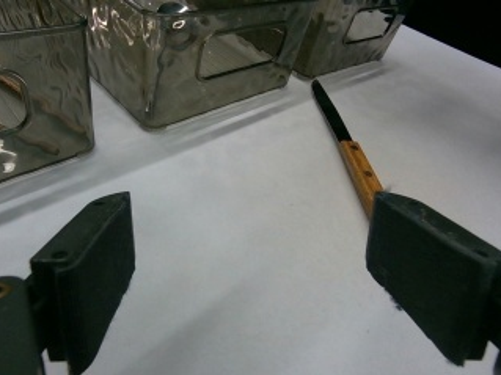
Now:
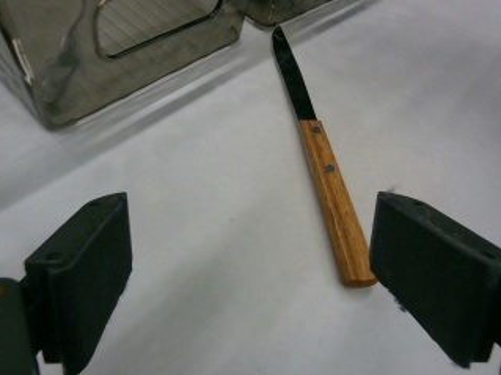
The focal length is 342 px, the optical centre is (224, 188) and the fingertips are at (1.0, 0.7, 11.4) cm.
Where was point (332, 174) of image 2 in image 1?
[370, 177]
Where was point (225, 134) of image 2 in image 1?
[281, 146]
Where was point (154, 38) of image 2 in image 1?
[234, 70]
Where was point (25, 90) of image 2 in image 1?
[140, 94]
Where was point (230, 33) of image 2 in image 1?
[280, 79]
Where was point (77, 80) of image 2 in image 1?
[177, 93]
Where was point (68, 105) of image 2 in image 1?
[164, 112]
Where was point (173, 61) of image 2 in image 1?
[240, 92]
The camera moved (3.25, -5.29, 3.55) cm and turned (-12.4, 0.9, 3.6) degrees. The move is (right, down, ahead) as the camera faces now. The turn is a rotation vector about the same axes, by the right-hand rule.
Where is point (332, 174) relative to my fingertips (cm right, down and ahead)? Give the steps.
Match in image 1: (370, 177)
Lens distortion: small
With the camera's turn undone = (370, 177) rotated by (12.4, -0.9, -3.6) degrees = (365, 92)
Disparity in y = 92 - 174 = -82 px
Pixels from centre = 92 - 188 = -96 px
Depth = (focal length * move down - pixels from centre * move ahead) / disparity = (342 * (-5.29) - (-96) * 3.55) / (-82) = (-1809.18 - (-340.8)) / (-82) = -1468.38 / (-82) = 17.9 cm
Right of the camera = (x - centre x) * depth / focal length = (332 - 224) * 17.9 / 342 = 5.7 cm
Down from the camera = (y - centre y) * depth / focal length = (174 - 188) * 17.9 / 342 = -0.7 cm
From the fingertips = (right, down, depth) - fingertips = (5.7, -0.7, 17.9) - (1.0, 0.7, 11.4) = (4.7, -1.4, 6.5) cm
If I closed now, would that point be between the fingertips? no
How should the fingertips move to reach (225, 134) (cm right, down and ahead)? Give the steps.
Match in image 1: (281, 146)
Lens distortion: small
With the camera's turn undone = (281, 146) rotated by (12.4, -0.9, -3.6) degrees = (273, 64)
Disparity in y = 64 - 134 = -70 px
Pixels from centre = 64 - 188 = -124 px
Depth = (focal length * move down - pixels from centre * move ahead) / disparity = (342 * (-5.29) - (-124) * 3.55) / (-70) = (-1809.18 - (-440.2)) / (-70) = -1368.98 / (-70) = 19.6 cm
Right of the camera = (x - centre x) * depth / focal length = (225 - 224) * 19.6 / 342 = 0.1 cm
Down from the camera = (y - centre y) * depth / focal length = (134 - 188) * 19.6 / 342 = -3.1 cm
From the fingertips = (right, down, depth) - fingertips = (0.1, -3.1, 19.6) - (1.0, 0.7, 11.4) = (-0.9, -3.8, 8.2) cm
If I closed now, would that point be between the fingertips? no
